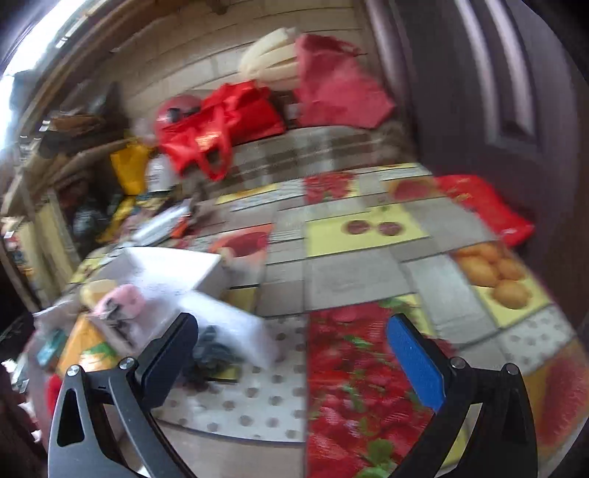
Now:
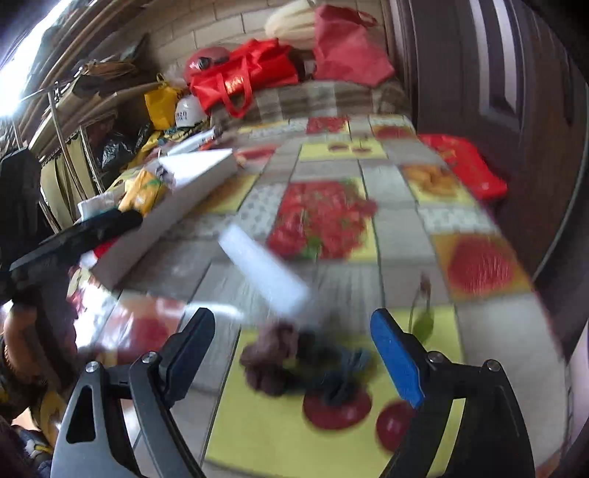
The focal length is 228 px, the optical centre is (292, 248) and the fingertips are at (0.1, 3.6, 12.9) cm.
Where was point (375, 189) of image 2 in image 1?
[441, 310]
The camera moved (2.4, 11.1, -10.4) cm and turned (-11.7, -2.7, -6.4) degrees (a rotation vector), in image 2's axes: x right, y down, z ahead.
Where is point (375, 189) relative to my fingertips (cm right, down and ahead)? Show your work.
In image 1: (441, 310)
Lens distortion: too large to triangulate
Depth by eye ~ 26.6 cm
Right of the camera ~ 10.5 cm
Down from the camera ~ -7.5 cm
From the fingertips = (right, down, depth) - fingertips = (10.5, -7.5, 26.6) - (0.1, 3.6, 12.9) = (10.4, -11.1, 13.7) cm
Between the fingers? no
